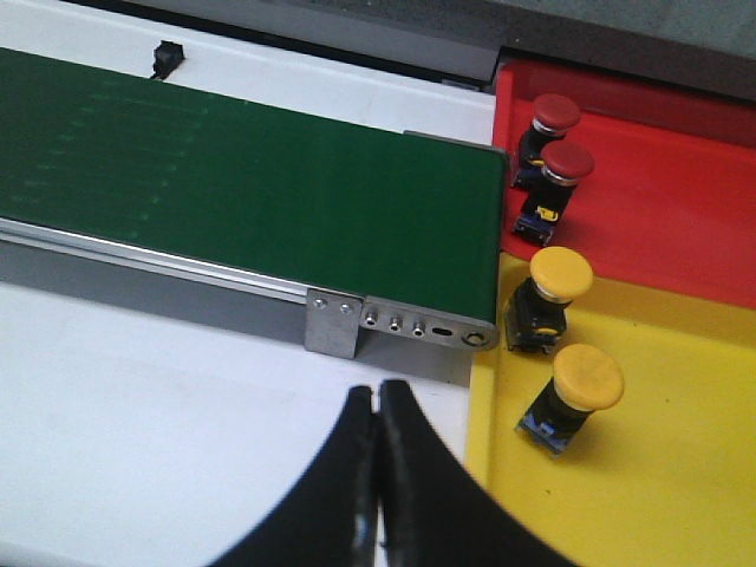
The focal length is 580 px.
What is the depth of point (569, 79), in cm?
55.1
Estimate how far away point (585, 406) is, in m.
0.301
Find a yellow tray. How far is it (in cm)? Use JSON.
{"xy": [652, 484], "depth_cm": 35.0}
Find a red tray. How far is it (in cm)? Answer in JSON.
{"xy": [663, 217], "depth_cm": 49.1}
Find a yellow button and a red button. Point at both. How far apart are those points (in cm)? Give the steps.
Yellow button: at (588, 383), depth ≈ 30.2 cm
Red button: at (568, 160), depth ≈ 40.6 cm
Gap in the image plane ≈ 13.7 cm
Depth gap = 40.6 - 30.2 = 10.4 cm
Distance = √(gap in the image plane² + depth gap²) = √(13.7² + 10.4²) = 17.2 cm
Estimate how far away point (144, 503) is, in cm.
31.7
